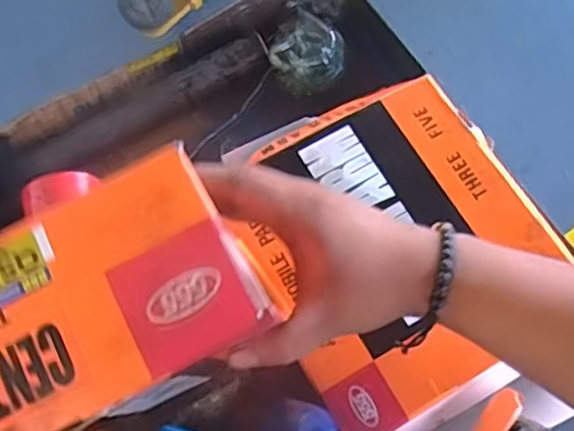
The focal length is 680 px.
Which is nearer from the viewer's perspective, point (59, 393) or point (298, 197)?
point (59, 393)

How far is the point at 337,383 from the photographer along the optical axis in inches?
19.76

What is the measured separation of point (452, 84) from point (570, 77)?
0.284 meters

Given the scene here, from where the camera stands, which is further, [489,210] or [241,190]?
[489,210]

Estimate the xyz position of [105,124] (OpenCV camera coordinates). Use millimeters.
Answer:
(-163, -82, 619)

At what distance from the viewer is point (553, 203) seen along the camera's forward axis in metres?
1.617

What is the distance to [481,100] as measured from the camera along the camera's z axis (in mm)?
1714

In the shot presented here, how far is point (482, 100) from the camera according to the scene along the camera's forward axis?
171.3 cm

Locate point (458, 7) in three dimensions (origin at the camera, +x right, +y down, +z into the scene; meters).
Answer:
(0.434, -0.529, 1.707)

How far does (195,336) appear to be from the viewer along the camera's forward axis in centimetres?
26.4

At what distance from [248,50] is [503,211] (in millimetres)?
281

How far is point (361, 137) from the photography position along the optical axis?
22.05 inches

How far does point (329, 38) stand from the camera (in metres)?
0.651

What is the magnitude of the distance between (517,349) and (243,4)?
434 millimetres

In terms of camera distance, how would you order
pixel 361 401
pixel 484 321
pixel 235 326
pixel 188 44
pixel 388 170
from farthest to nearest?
pixel 188 44, pixel 388 170, pixel 361 401, pixel 484 321, pixel 235 326

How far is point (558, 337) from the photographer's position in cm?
34.1

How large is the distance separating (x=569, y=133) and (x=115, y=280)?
1544mm

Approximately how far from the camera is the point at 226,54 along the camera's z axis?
0.640m

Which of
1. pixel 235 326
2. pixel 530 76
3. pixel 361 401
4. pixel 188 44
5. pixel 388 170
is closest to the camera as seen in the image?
pixel 235 326

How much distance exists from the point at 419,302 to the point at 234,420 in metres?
0.242

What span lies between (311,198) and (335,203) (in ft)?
0.050

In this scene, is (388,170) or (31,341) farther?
(388,170)

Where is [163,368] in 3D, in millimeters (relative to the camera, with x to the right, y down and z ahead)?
(-47, 58, 262)
